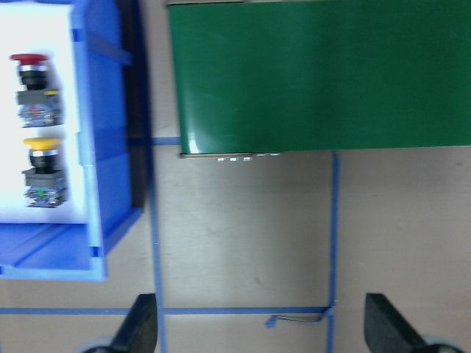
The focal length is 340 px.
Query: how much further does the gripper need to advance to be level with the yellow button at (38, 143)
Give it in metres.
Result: 0.226 m
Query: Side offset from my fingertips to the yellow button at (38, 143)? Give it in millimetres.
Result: left 235 mm
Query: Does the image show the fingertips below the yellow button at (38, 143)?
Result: yes
